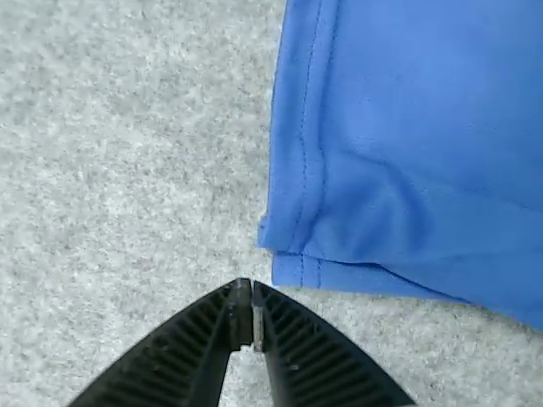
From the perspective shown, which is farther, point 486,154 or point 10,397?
point 10,397

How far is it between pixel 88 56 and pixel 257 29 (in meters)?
0.061

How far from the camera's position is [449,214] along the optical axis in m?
0.162

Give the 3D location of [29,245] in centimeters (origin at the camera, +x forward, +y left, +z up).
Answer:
(17.6, 9.4, -1.6)

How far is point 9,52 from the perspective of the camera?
163 mm

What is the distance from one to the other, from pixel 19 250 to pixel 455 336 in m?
0.171

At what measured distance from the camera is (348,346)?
0.100 m

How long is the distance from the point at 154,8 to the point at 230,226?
0.080 meters

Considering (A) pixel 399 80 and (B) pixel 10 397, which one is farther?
(B) pixel 10 397

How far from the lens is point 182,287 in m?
0.176

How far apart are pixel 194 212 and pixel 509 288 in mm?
116

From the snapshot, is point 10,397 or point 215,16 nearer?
point 215,16

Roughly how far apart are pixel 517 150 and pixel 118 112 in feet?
0.459

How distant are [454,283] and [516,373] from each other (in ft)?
0.150

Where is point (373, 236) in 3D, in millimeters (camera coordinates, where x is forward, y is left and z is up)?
(163, -36, -12)

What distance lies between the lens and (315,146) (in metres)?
0.157

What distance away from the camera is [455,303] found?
0.560 ft

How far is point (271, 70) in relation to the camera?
0.159 m

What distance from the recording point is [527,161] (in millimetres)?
157

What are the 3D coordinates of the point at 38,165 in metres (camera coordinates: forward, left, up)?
(0.170, 0.087, 0.014)

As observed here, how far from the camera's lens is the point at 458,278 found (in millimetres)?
164
